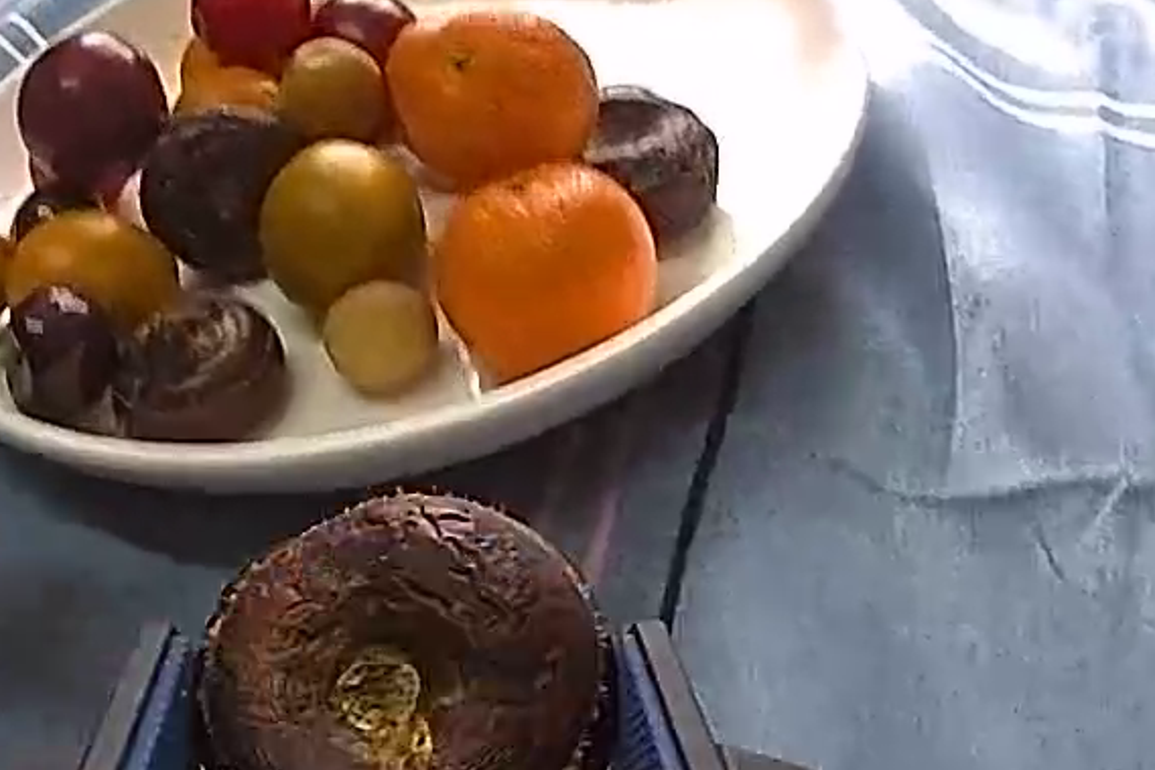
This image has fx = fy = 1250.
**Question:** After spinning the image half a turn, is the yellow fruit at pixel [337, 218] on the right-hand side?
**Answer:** yes

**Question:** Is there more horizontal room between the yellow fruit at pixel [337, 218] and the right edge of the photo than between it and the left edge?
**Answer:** yes

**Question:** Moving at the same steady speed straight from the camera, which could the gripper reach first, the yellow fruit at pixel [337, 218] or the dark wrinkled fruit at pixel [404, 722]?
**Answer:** the dark wrinkled fruit

